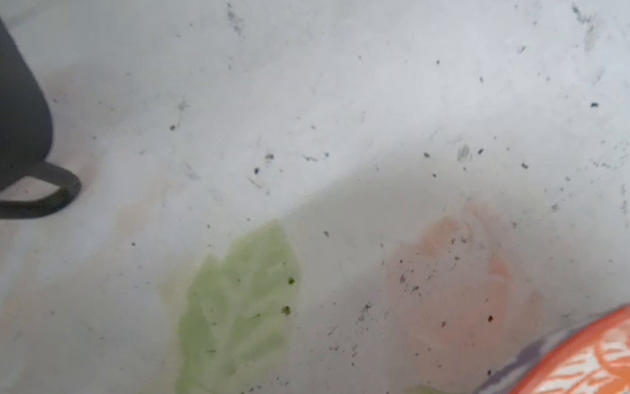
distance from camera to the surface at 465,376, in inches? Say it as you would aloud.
Five inches.
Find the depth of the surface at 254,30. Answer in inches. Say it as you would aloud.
Six inches.
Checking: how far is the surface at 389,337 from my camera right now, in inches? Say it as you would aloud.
Five inches.
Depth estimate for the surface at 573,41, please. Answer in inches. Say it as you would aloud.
Six inches.
